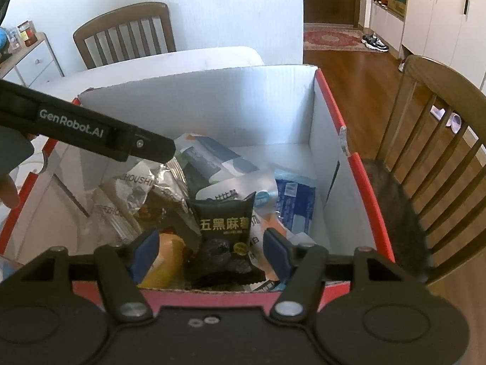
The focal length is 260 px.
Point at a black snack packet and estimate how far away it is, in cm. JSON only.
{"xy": [221, 261], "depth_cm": 18.1}
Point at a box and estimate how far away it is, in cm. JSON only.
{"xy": [278, 115], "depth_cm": 29.1}
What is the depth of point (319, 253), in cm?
8.5
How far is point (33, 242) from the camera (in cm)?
19.5
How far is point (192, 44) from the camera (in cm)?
116.4
